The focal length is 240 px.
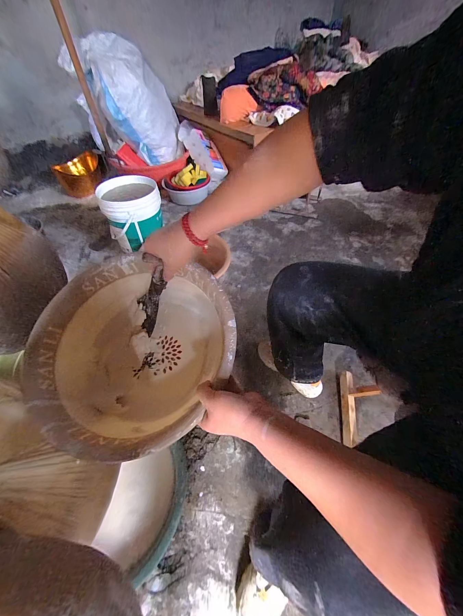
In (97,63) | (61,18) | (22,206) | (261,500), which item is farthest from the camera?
(22,206)

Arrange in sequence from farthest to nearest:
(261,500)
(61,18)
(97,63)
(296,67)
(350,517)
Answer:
(296,67) > (97,63) > (61,18) > (261,500) > (350,517)

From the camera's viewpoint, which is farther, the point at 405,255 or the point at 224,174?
the point at 224,174

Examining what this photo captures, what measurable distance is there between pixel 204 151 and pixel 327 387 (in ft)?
5.738

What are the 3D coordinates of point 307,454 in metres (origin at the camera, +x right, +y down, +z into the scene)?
(0.092, 0.178, 0.294)

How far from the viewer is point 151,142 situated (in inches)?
66.32

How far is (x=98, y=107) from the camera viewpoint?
1.457 m

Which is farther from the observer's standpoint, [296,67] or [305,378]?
[296,67]

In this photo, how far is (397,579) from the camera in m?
0.233

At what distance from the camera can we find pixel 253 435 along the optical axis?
32.3 cm

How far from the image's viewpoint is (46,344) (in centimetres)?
46.4

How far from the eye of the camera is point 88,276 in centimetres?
50.9

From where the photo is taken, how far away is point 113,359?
1.760 ft

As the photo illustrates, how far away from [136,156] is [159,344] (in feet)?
5.665

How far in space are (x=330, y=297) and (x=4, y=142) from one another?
2276mm

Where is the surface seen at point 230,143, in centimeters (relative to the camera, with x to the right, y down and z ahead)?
(-0.3, -111.0, 163.4)

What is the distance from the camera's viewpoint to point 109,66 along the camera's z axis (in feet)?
4.453

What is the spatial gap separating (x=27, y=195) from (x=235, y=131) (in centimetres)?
157.9

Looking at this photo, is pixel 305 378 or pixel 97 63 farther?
pixel 97 63

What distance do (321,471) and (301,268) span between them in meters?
0.409

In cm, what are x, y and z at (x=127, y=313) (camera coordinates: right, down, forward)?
(-24.5, 1.3, 57.3)

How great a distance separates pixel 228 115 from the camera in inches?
67.23

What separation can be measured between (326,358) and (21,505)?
3.196 feet
